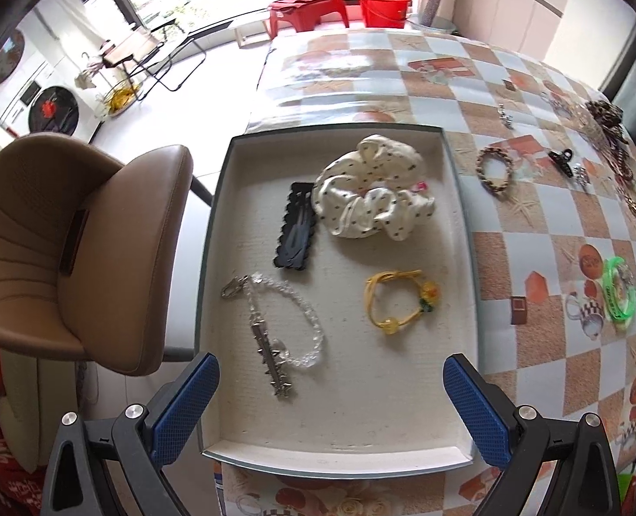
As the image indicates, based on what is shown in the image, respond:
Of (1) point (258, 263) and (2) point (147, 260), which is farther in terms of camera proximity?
(2) point (147, 260)

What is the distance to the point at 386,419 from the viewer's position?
17.7cm

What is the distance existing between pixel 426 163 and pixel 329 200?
11.3cm

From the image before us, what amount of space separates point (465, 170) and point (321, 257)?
0.175 meters

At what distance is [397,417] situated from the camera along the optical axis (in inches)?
6.93

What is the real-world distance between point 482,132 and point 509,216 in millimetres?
116

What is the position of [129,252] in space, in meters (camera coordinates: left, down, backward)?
(0.356, -0.017, -0.418)

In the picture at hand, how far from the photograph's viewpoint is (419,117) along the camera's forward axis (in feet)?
0.877

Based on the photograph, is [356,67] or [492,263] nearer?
[492,263]

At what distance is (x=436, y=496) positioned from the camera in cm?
14.2

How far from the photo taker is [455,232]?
0.208 meters

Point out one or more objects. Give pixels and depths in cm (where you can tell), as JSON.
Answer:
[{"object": "yellow cord bracelet", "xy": [401, 300]}, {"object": "dotted white scrunchie", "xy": [373, 189], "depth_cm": 20.4}, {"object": "shallow white tray", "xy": [414, 452], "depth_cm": 16.3}, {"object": "metal clip", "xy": [267, 353], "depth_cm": 20.0}, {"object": "black hair clip", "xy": [297, 226], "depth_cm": 23.0}, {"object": "brown chair", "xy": [66, 250]}]

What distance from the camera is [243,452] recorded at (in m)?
0.170

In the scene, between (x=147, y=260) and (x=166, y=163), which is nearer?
(x=147, y=260)

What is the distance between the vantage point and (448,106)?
0.885 feet

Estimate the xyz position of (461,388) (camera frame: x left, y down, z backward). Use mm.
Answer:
(-55, 49, -83)

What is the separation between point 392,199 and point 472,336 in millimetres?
118

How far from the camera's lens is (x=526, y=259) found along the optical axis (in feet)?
0.655
